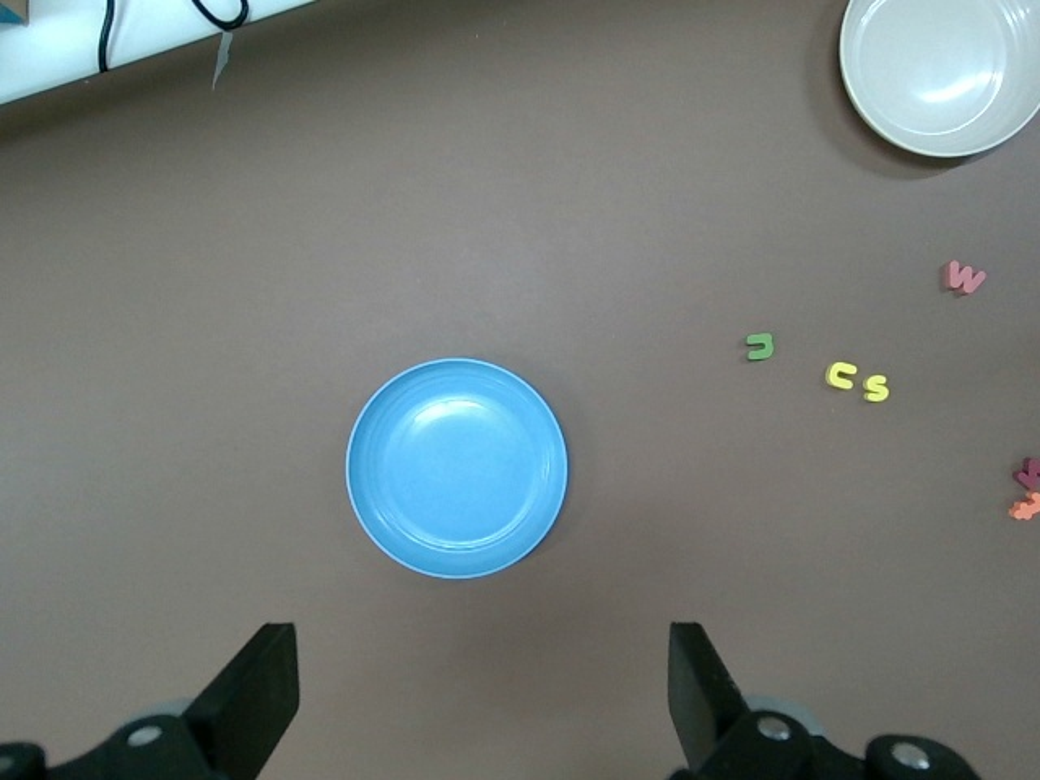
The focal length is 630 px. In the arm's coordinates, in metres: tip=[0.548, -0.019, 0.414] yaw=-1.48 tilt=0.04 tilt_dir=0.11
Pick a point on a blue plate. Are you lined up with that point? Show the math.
Blue plate: at (457, 450)
Where the gripper would land: (515, 443)
Gap right in the image ≈ -0.053 m
Gap up in the image ≈ -0.006 m
Image right, in the arm's axes = (cos(yaw), sin(yaw)) = (cos(-1.48), sin(-1.48)) = (0.091, -0.996)
Image up, in the arm's axes = (-sin(yaw), cos(yaw)) = (0.996, 0.091)
Move = gap right * image right + gap up * image up = -0.053 * (0.091, -0.996) + (-0.006) * (0.996, 0.091) = (-0.011, 0.052) m
New position = tip + move = (0.548, -0.019) + (-0.011, 0.052) = (0.537, 0.033) m
Distance to move = sqrt((-0.011)^2 + 0.052^2) = 0.053 m
Lined up (within 0.02 m)? 0.053 >= 0.02, so no
